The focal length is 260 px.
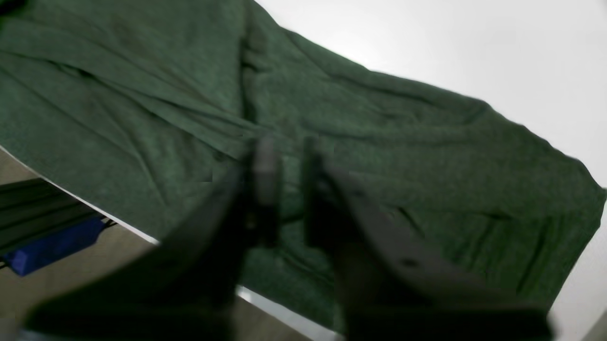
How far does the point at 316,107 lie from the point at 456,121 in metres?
0.090

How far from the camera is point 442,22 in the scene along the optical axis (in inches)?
6.46

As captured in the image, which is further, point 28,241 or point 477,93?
point 28,241

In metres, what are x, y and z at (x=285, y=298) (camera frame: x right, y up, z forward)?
(-0.013, -0.095, 0.192)

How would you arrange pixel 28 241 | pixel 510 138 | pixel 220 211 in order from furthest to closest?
pixel 28 241 → pixel 510 138 → pixel 220 211

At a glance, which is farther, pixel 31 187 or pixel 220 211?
pixel 31 187

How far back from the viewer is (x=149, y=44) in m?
0.181

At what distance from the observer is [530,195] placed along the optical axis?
166 millimetres

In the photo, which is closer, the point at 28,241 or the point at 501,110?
the point at 501,110

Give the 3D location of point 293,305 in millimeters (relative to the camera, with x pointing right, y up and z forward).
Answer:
(-6, -100, 192)

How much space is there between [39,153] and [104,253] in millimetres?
1086

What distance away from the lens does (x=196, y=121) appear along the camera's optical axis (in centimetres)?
18.2

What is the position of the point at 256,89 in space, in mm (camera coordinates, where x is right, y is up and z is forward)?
(-31, 55, 175)

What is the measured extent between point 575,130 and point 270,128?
201 millimetres

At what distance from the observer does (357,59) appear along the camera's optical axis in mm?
170

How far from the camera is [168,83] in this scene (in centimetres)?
18.1

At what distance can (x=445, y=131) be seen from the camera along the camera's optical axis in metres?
0.166

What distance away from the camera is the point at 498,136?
0.541 feet

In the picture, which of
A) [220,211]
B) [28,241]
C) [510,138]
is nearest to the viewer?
[220,211]

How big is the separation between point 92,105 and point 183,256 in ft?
0.637

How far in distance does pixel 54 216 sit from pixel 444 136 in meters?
0.465

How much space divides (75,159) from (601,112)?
0.371 m

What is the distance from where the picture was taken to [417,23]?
16.5 cm
